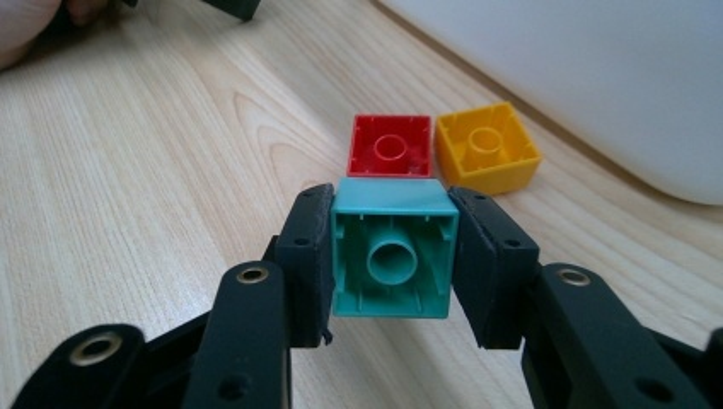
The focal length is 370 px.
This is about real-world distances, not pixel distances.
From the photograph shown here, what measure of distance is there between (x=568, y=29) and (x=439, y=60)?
8.0cm

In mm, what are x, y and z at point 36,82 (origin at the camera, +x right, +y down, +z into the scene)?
(-198, -75, 225)

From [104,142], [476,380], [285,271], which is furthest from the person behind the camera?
[104,142]

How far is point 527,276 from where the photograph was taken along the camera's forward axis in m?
0.074

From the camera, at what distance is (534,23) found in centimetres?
14.2

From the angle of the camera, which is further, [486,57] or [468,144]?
[486,57]

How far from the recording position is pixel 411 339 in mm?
130

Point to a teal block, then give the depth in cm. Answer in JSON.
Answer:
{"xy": [393, 254], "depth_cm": 9.9}

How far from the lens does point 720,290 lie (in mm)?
130

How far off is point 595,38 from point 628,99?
0.96 inches

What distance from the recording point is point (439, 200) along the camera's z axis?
98 mm

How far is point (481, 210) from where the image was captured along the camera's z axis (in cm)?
9.0

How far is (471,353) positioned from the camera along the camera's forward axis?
0.414 ft

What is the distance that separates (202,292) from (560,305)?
12.9 centimetres

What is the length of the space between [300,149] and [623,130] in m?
0.134

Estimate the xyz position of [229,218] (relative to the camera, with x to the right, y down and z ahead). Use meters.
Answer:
(-0.057, 0.006, 0.163)

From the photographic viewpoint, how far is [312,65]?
211 millimetres
